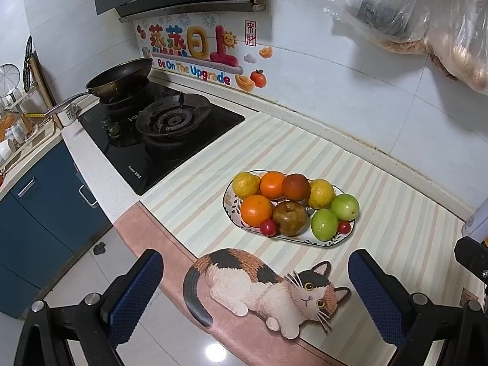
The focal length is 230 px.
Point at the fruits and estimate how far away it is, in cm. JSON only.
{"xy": [291, 204], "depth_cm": 41.6}
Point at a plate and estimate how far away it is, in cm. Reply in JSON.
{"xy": [327, 243], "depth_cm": 40.5}
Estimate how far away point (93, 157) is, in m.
0.61
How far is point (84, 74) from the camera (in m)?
0.79
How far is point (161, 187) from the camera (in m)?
0.53
